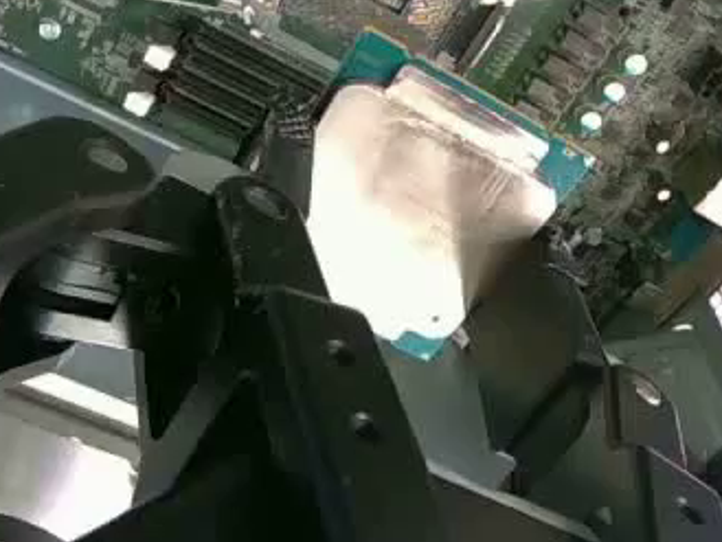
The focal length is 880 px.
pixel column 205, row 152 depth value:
34.1 centimeters.
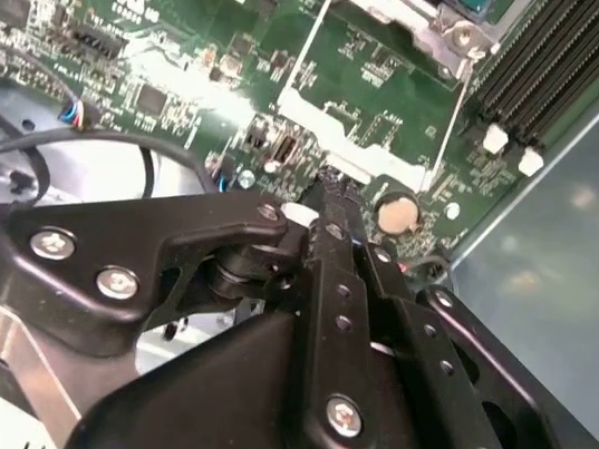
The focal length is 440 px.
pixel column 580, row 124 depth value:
18.9 centimeters.
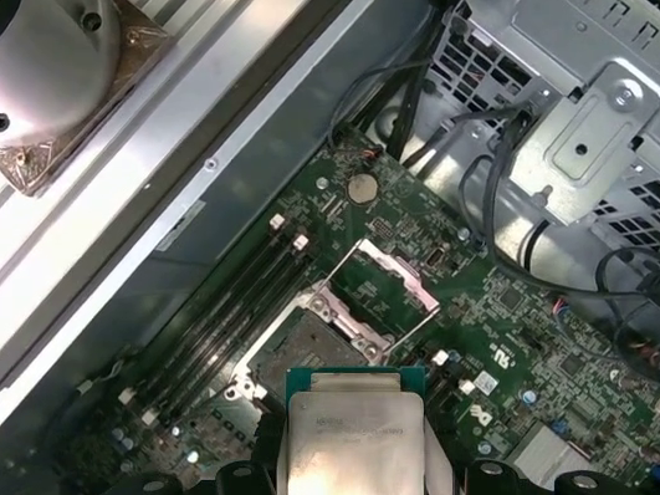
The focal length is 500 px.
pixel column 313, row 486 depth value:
15.4 centimeters.
